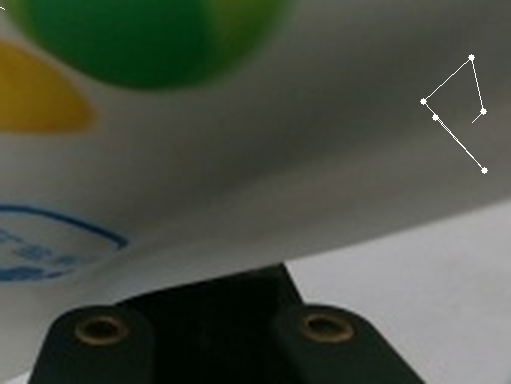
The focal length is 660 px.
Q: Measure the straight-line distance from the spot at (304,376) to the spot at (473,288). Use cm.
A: Measured point to point, the spot at (304,376) and the spot at (473,288) are 16.0 cm apart.
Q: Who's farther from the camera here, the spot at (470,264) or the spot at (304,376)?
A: When the spot at (470,264) and the spot at (304,376) are compared by camera distance, the farther is the spot at (470,264).
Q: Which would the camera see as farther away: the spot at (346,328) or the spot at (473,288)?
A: Between the spot at (473,288) and the spot at (346,328), the one that lies farther from the camera is the spot at (473,288).
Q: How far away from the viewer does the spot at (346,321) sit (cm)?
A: In camera coordinates, the spot at (346,321) has a depth of 7.8 cm.
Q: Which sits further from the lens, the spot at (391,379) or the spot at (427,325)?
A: Between the spot at (427,325) and the spot at (391,379), the more distant from the lens is the spot at (427,325).
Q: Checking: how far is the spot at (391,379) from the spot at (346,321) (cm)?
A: The direct distance between the spot at (391,379) and the spot at (346,321) works out to 1.0 cm.
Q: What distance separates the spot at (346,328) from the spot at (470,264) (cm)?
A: The spot at (346,328) and the spot at (470,264) sit about 15.8 cm from each other.
